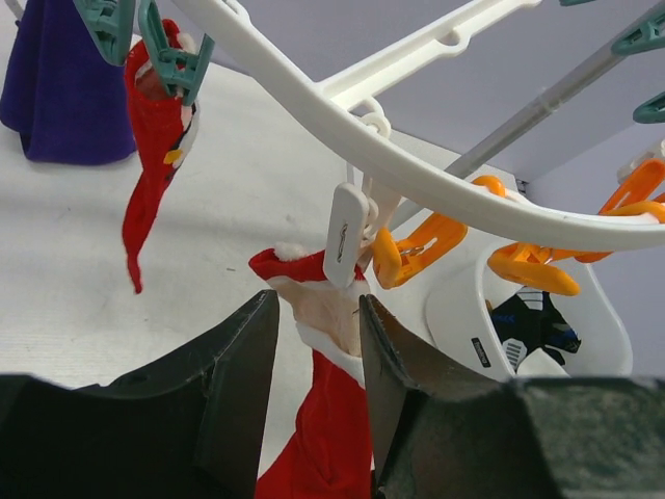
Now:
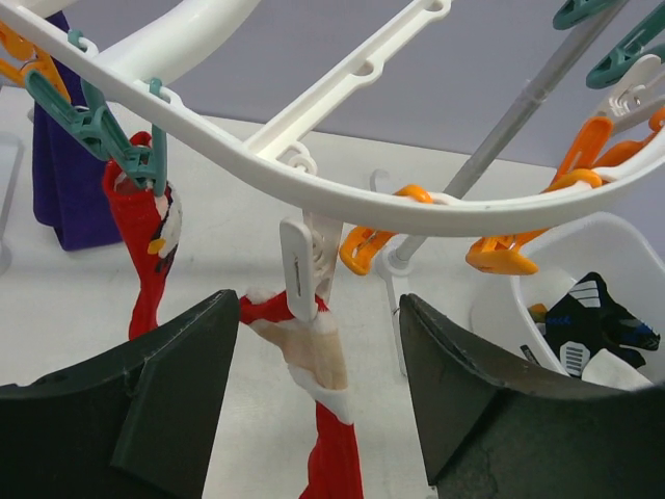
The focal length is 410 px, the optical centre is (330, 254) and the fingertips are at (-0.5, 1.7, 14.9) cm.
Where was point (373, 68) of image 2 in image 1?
[459, 40]
